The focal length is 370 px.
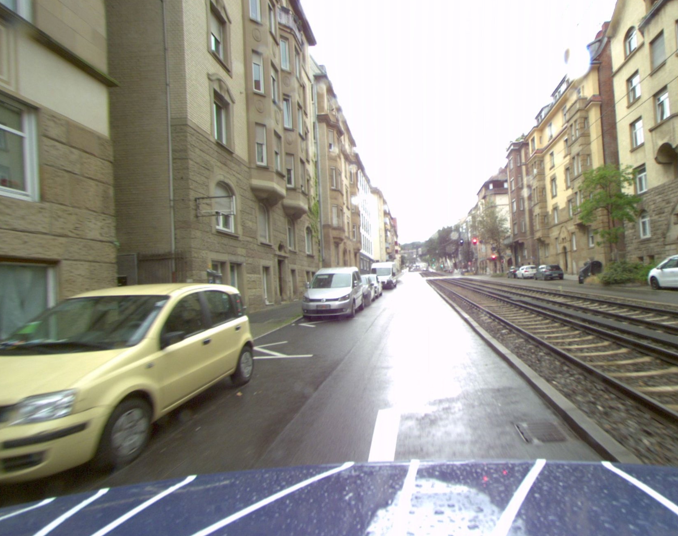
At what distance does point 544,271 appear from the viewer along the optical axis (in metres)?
30.4

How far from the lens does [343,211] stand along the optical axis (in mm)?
34835

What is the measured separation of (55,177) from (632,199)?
82.4ft

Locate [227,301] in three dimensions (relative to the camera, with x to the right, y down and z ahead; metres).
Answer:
(-1.51, 0.48, 5.80)

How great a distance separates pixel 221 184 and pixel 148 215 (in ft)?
9.18

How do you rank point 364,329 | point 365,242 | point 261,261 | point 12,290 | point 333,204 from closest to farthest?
point 12,290 < point 364,329 < point 261,261 < point 333,204 < point 365,242

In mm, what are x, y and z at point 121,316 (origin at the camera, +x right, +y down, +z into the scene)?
(-2141, 503, 4378)

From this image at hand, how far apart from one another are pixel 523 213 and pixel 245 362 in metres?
52.3

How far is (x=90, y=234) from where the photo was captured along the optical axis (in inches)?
361

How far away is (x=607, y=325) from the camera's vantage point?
7.80 meters

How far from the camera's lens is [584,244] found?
31.3 metres

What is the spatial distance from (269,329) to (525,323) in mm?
7757

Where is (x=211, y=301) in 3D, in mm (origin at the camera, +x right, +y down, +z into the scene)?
(-1588, 453, 5376)

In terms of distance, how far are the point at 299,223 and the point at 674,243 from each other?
23.0 metres

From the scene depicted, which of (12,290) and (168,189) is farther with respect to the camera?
(168,189)

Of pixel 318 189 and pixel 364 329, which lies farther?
pixel 318 189

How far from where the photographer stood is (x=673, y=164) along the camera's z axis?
1919 centimetres

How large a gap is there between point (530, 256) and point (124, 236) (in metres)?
48.6

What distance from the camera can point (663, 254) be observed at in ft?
66.8

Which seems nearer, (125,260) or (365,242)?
(125,260)

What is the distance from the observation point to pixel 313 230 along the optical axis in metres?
26.1

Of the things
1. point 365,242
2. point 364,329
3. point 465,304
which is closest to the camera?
point 364,329

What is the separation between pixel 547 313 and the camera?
1131 cm
